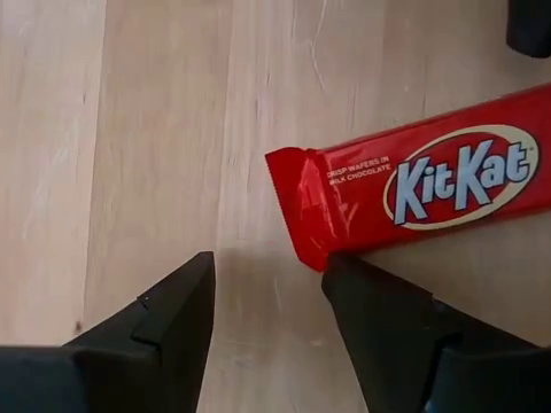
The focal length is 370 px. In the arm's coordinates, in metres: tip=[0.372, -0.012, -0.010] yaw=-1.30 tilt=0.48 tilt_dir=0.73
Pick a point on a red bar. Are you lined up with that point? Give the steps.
Red bar: pixel (497, 161)
Where the gripper would land: (273, 274)
Offset right in the image: about 0.056 m
Offset up in the image: about 0.028 m
Image right, in the arm's axes = (cos(yaw), sin(yaw)) = (cos(-1.30), sin(-1.30)) = (0.267, -0.964)
Image up, in the arm's axes = (-sin(yaw), cos(yaw)) = (0.964, 0.267)
Move = offset right * image right + offset up * image up = 0.056 * (0.267, -0.964) + 0.028 * (0.964, 0.267) = (0.042, -0.047) m
Goal = tip + move = (0.372, -0.012) + (0.042, -0.047) = (0.414, -0.059) m
Length of the move = sqrt(0.042^2 + (-0.047)^2) = 0.063 m
Lined up (within 0.02 m)? 0.063 >= 0.02, so no
